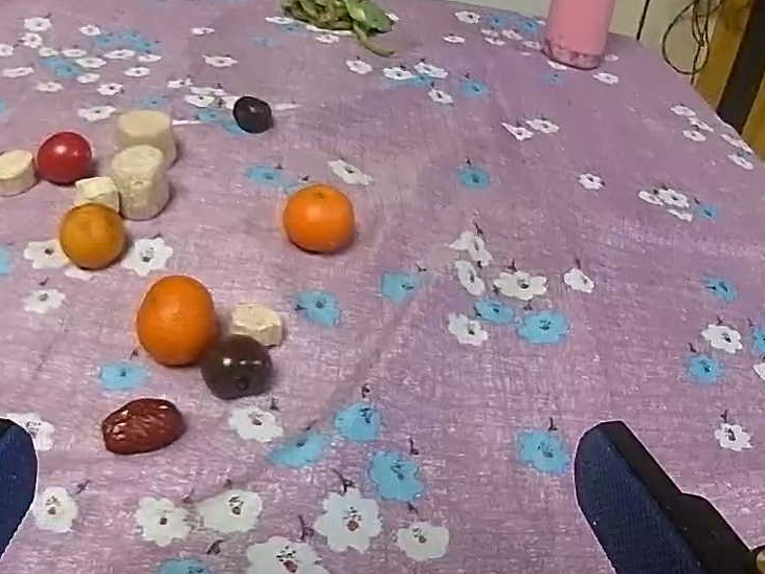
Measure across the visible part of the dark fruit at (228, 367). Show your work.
Physical span ≈ 2.7 cm
Edge pixels: (202, 373), (270, 358)
Span in pixels = √((270 - 202)² + (373 - 358)²) = 70 px
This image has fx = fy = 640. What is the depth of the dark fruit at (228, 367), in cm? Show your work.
Depth = focal length · physical span / span in pixels = 640 · 2.7 / 70 = 24.7 cm
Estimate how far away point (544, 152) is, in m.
0.439
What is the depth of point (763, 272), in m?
0.341
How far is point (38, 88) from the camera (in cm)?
45.2
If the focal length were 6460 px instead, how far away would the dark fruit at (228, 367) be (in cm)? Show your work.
Depth = focal length · physical span / span in pixels = 6460 · 2.7 / 70 = 249.2 cm
